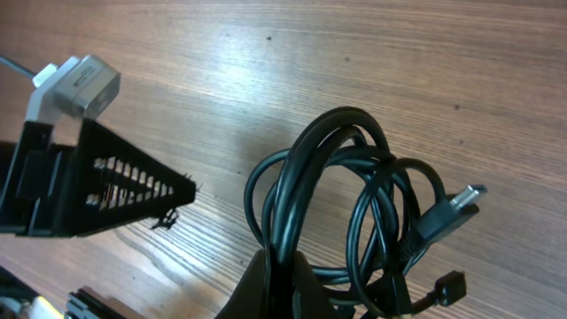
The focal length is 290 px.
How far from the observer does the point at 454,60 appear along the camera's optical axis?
281mm

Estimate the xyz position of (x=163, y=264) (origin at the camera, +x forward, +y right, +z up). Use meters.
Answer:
(0.408, -0.167, -0.151)

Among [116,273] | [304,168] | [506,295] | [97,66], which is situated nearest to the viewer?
[304,168]

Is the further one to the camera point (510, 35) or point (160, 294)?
point (160, 294)

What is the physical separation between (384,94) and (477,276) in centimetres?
19.9

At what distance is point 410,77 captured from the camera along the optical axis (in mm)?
295

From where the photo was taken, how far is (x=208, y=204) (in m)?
0.381

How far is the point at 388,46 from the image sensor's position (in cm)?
30.3

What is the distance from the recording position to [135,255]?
427mm

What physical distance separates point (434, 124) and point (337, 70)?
117 millimetres

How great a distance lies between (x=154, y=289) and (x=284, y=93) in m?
0.334

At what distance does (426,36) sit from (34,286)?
72.9cm

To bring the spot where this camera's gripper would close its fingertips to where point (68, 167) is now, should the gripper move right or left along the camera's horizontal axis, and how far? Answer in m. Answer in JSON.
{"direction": "left", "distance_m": 0.117}

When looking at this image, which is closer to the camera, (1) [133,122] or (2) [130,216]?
(2) [130,216]

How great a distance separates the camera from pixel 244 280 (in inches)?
2.78

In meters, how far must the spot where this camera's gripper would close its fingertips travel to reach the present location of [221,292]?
0.320

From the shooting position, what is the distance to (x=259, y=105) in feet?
1.171

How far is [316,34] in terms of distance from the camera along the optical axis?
332mm

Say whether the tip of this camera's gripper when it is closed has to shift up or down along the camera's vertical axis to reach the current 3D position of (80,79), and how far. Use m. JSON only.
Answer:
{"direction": "up", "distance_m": 0.092}

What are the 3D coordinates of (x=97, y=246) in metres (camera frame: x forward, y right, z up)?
(0.459, -0.296, -0.142)

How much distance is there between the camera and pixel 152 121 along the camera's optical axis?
41.9 cm

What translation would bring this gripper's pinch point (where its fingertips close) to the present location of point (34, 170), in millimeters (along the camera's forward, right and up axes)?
(63, -136, 28)

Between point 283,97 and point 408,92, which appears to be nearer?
point 408,92

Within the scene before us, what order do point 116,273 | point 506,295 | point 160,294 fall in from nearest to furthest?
point 506,295 → point 160,294 → point 116,273

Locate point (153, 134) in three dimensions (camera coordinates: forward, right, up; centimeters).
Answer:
(41.8, -18.5, 3.6)

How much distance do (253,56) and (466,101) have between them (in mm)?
242

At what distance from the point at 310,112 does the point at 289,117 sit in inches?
1.04
